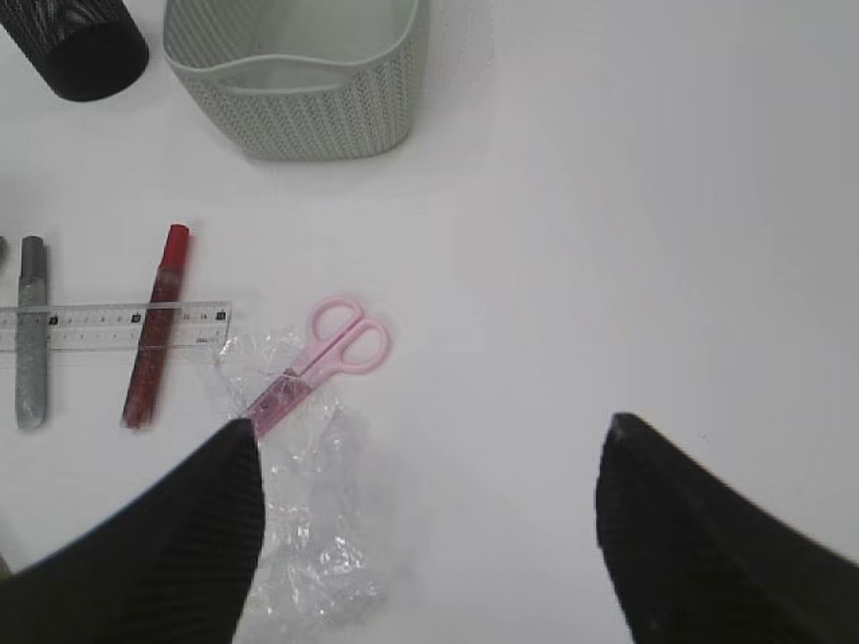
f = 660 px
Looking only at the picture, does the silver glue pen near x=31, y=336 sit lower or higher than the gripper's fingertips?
Higher
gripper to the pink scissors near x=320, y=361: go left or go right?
left
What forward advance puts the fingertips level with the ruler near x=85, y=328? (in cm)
24.7
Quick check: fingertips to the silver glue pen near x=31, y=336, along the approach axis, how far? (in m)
0.246
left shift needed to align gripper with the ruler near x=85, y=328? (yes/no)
Yes
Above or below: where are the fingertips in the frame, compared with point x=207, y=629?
Above
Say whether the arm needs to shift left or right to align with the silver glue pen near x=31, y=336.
left
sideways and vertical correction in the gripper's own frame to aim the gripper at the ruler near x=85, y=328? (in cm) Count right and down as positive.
[-19.3, 10.2]
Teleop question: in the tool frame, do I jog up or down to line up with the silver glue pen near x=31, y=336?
down
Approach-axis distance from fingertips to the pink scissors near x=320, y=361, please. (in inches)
8.9
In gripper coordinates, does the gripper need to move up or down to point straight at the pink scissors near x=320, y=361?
down
